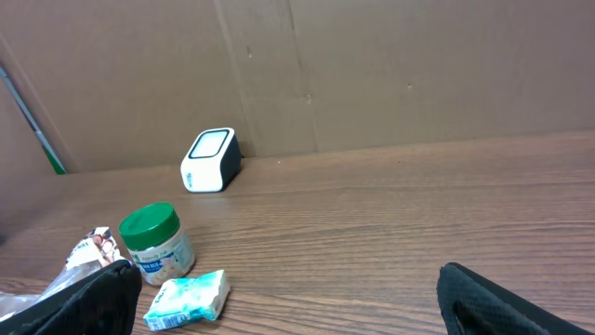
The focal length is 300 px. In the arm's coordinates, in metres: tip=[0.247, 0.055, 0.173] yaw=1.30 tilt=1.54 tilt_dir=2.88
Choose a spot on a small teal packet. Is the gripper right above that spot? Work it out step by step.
Small teal packet: at (191, 298)
Going straight down, the gripper lands: below the image
Offset right in the image ≈ -0.141 m
Offset up in the image ≈ 0.146 m
Image right, in the arm's axes = (cos(yaw), sin(yaw)) = (cos(1.30), sin(1.30)) = (0.267, 0.964)
Image up, in the arm's axes = (-sin(yaw), cos(yaw)) = (-0.964, 0.267)
Move = offset right · image right + offset up · image up = -0.141 · (0.267, 0.964) + 0.146 · (-0.964, 0.267) = (-0.178, -0.097) m
Target = tip + move = (0.247, 0.055) + (-0.178, -0.097) = (0.069, -0.042) m
Length of the move = √((-0.178)² + (-0.097)²) = 0.203 m
Lined up (within 0.02 m)? 0.203 ≥ 0.02, so no
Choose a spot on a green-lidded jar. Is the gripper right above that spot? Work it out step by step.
Green-lidded jar: at (152, 232)
Going straight down, the gripper lands: below the image
Offset right in the image ≈ -0.189 m
Offset up in the image ≈ 0.204 m
Image right, in the arm's axes = (cos(yaw), sin(yaw)) = (cos(1.30), sin(1.30)) = (0.267, 0.964)
Image up, in the arm's axes = (-sin(yaw), cos(yaw)) = (-0.964, 0.267)
Move = offset right · image right + offset up · image up = -0.189 · (0.267, 0.964) + 0.204 · (-0.964, 0.267) = (-0.247, -0.128) m
Target = tip + move = (0.247, 0.055) + (-0.247, -0.128) = (0.000, -0.073) m
Length of the move = √((-0.247)² + (-0.128)²) = 0.278 m
Lined up (within 0.02 m)? 0.278 ≥ 0.02, so no
